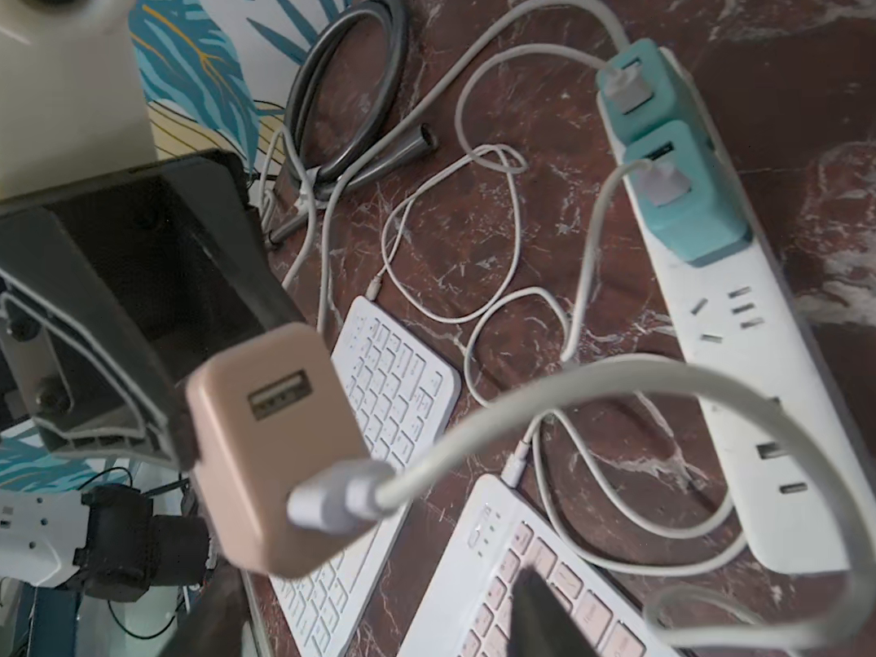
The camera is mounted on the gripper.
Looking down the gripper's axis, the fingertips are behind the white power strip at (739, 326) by 12.7 cm.
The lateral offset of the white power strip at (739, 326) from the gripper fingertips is 14.5 cm right.
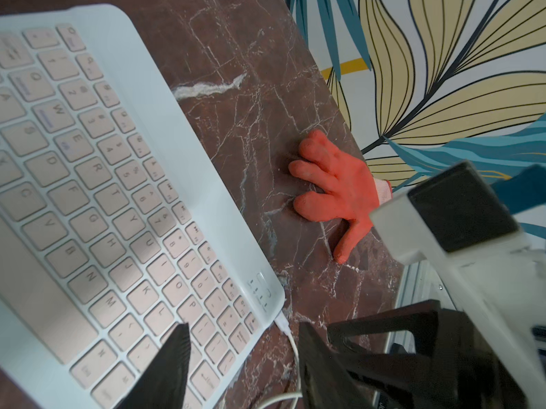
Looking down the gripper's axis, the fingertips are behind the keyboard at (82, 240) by 4.4 cm.
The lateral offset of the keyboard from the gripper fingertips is 8.9 cm left.
